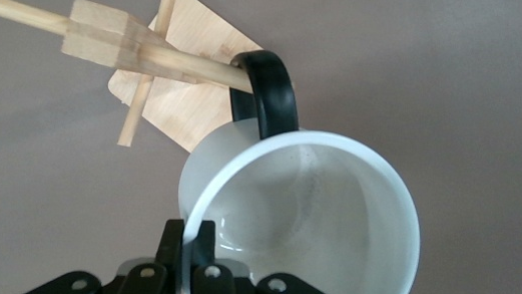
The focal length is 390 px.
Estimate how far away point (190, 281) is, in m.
0.128
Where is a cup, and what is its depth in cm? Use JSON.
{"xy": [309, 205], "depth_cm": 22.5}
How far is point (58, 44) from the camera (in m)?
0.518
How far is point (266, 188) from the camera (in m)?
0.228
